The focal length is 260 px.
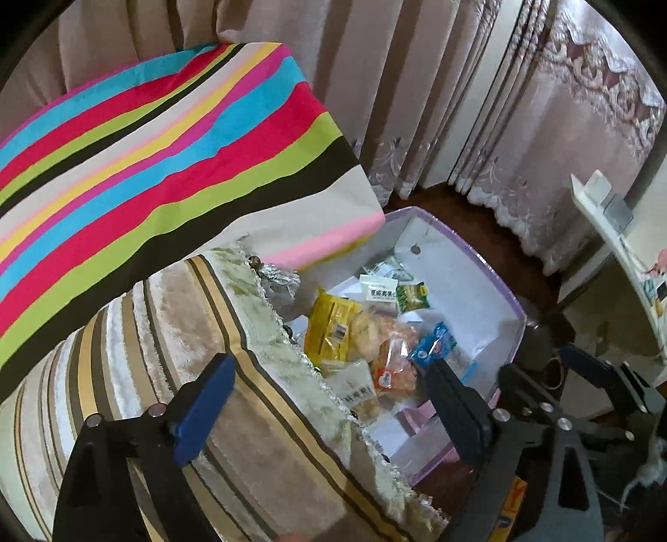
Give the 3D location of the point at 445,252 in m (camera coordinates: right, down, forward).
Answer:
(0.183, -0.047, 0.379)

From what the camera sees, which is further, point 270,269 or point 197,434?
point 270,269

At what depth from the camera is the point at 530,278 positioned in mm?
1197

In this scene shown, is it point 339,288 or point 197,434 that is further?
point 339,288

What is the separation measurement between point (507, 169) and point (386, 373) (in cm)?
149.2

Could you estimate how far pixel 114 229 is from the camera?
228 millimetres

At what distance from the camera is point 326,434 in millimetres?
113

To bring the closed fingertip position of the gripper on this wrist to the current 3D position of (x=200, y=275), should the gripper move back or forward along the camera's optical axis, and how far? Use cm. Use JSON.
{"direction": "forward", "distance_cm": 2.8}

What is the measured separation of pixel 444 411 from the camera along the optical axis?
0.081 meters

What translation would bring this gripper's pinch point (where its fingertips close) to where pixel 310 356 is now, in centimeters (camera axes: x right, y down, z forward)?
(-2.4, 5.6, 17.8)

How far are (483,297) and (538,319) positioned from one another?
1120 mm

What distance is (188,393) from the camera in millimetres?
76

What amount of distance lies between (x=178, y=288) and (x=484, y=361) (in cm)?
38.8

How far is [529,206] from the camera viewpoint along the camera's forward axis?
1133 mm

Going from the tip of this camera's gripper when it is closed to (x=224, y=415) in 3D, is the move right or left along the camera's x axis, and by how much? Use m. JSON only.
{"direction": "left", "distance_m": 0.051}

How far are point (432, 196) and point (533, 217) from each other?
2.168 ft

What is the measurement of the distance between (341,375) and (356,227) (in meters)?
0.177

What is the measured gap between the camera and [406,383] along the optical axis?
29.5 cm

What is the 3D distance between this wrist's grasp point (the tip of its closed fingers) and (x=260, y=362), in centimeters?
4.0

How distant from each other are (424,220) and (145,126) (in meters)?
0.553

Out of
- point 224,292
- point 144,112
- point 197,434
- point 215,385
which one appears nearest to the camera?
point 197,434

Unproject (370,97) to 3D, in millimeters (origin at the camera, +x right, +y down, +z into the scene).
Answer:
(126, -574, 644)

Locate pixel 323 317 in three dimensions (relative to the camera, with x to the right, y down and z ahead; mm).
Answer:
(-8, 46, 335)

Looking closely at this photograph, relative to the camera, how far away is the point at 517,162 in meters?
1.062

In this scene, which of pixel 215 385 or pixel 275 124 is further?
pixel 275 124

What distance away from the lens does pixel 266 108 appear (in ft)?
1.021

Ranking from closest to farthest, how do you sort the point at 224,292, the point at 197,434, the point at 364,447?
the point at 197,434, the point at 364,447, the point at 224,292
